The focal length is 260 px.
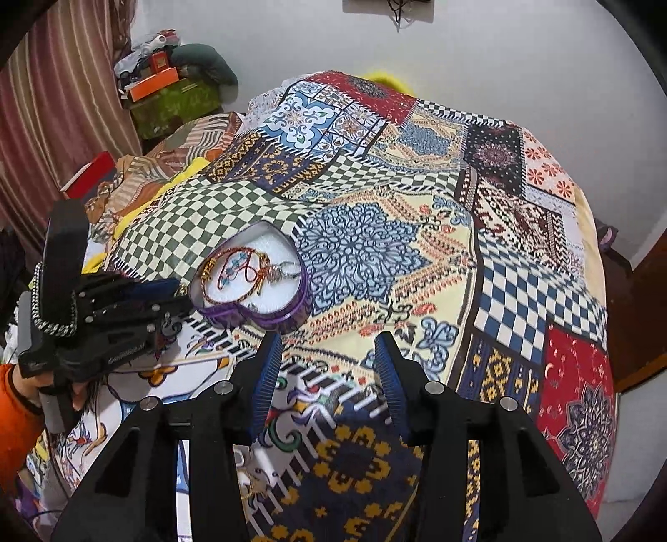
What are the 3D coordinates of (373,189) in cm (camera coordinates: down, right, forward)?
(-10.1, 5.7, 28.9)

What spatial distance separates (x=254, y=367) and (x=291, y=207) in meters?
0.22

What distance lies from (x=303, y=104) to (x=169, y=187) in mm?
298

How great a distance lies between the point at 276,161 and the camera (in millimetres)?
387

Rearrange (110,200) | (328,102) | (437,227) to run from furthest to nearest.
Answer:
1. (110,200)
2. (328,102)
3. (437,227)

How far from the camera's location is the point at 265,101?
1.478 feet

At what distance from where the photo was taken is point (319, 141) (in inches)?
16.01

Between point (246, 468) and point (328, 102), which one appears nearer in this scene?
point (246, 468)

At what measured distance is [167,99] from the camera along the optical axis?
3.093 feet

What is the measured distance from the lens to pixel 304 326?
7.74 inches

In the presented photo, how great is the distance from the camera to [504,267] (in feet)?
0.61

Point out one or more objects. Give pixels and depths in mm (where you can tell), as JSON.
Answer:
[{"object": "striped curtain", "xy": [54, 104]}, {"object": "tin", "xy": [259, 319], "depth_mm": 177}]

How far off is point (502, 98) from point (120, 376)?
4.835ft

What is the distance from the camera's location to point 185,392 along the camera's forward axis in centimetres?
16.2

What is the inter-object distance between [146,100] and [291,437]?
1.64 metres

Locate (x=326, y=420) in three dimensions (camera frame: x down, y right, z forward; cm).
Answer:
(8.0, 0.1, 12.6)

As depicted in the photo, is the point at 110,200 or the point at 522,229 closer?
the point at 522,229

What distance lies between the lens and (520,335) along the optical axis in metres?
0.16
